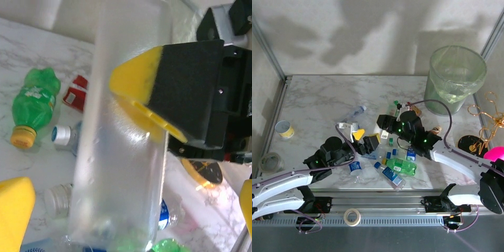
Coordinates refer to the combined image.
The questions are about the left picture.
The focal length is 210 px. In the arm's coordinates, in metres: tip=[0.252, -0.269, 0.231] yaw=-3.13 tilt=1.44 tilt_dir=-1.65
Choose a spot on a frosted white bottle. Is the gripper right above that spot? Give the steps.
Frosted white bottle: pixel (119, 130)
Spot straight below the gripper: (81, 234)
Offset right in the image ≈ -0.006 m (as if seen from straight overhead; perspective puts the point's pixel right of the landing spot)
Offset up in the image ≈ 0.047 m
Image right, in the arm's axes = (cos(yaw), sin(yaw)) = (cos(-3.13), sin(-3.13)) = (-1.000, -0.012)
Image up, in the arm's axes = (-sin(yaw), cos(yaw)) = (0.012, -1.000)
Move = offset right × image right + offset up × image up = -0.006 × (-1.000, -0.012) + 0.047 × (0.012, -1.000) = (0.007, -0.047) m
Target = tip + move = (0.252, -0.269) + (0.007, -0.047) = (0.259, -0.316) m
Distance to move = √(0.007² + (-0.047)²) = 0.048 m
Lined up (within 0.02 m)? 0.048 ≥ 0.02, so no
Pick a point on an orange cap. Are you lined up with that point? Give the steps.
Orange cap: pixel (23, 137)
Spot straight below the gripper: (81, 234)
Offset right in the image ≈ -0.068 m
Offset up in the image ≈ 0.151 m
Image right, in the arm's axes = (cos(yaw), sin(yaw)) = (cos(-3.13), sin(-3.13)) = (-1.000, -0.012)
Image up, in the arm's axes = (-sin(yaw), cos(yaw)) = (0.012, -1.000)
Move = offset right × image right + offset up × image up = -0.068 × (-1.000, -0.012) + 0.151 × (0.012, -1.000) = (0.070, -0.150) m
Target = tip + move = (0.252, -0.269) + (0.070, -0.150) = (0.322, -0.419) m
Distance to move = √(0.070² + (-0.150)²) = 0.166 m
Lined up (within 0.02 m)? 0.166 ≥ 0.02, so no
